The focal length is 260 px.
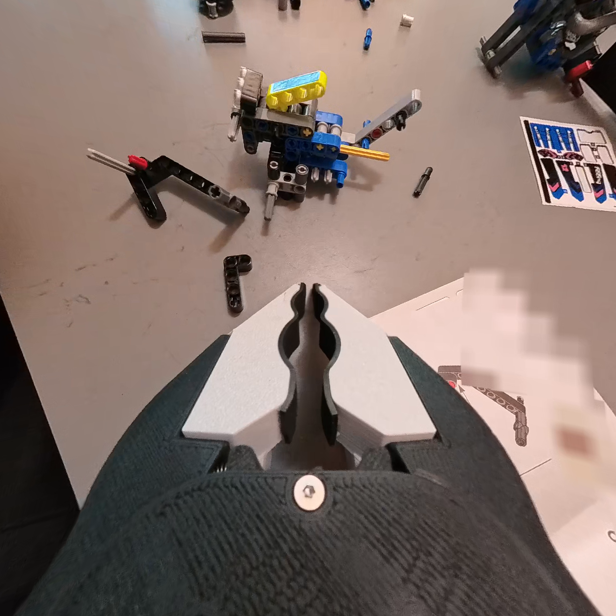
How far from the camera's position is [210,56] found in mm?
198

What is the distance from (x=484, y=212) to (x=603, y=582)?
0.675 feet

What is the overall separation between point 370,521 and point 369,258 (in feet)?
0.464

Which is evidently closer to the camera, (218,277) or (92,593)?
(92,593)

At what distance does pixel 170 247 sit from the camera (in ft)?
0.504

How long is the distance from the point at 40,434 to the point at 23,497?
0.024m

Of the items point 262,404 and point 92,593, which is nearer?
point 92,593

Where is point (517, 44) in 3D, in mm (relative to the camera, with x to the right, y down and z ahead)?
(167, -210, 210)

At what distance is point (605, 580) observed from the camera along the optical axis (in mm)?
120

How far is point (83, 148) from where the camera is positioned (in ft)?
0.540

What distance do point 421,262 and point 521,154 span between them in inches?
5.35

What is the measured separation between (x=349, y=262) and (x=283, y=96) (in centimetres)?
9.3

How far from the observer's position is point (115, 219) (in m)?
0.154

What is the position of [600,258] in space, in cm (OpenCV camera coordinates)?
(20.8, -3.5, 18.6)

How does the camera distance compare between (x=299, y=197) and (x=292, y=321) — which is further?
(x=299, y=197)

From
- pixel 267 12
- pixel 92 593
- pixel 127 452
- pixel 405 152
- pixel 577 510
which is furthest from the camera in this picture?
pixel 267 12

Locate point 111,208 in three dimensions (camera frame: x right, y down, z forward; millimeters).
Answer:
(-116, -59, 156)

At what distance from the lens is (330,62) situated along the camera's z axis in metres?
0.210

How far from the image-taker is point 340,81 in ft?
0.675

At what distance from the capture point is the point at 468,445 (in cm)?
6.1

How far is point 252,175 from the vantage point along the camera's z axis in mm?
173

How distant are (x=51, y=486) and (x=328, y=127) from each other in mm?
226

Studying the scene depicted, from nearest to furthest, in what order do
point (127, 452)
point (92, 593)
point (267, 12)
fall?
point (92, 593) < point (127, 452) < point (267, 12)
